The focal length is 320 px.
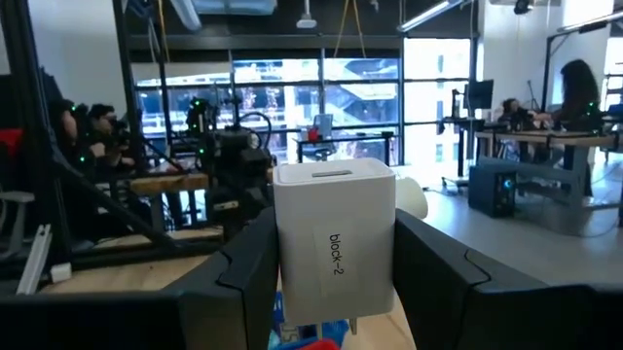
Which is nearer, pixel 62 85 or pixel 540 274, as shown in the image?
pixel 540 274

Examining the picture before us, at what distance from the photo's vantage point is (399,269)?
0.094 m

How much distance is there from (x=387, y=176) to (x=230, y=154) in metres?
0.531

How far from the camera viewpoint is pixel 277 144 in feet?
14.353

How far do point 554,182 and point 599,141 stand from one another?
0.602 m

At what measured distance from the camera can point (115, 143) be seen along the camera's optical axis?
6.194 ft

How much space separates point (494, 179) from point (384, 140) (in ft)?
5.769

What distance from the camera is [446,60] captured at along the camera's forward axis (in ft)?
14.944

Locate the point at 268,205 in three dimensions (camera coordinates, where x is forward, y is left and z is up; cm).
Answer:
(54.1, 7.0, -5.7)

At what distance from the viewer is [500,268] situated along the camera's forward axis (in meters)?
0.066

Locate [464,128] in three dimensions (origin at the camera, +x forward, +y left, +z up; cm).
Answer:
(369.4, -181.5, 50.6)

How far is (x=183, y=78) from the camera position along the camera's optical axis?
12.964 ft

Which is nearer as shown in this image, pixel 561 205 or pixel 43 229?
pixel 43 229

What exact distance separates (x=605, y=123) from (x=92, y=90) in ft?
15.814

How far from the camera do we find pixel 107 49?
3231 millimetres

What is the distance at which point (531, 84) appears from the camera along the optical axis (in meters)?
3.780

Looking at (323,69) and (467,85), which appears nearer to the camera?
(467,85)

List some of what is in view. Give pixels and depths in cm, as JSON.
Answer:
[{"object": "white block", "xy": [335, 242], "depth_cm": 9.4}]
